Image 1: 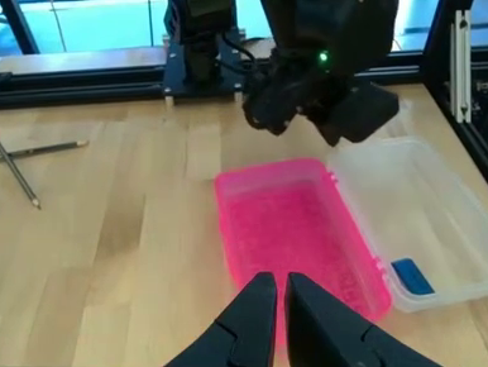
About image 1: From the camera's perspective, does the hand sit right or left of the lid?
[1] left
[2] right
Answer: [1]
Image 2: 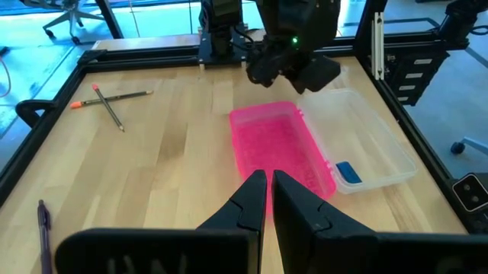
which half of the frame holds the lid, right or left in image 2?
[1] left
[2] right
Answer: [2]
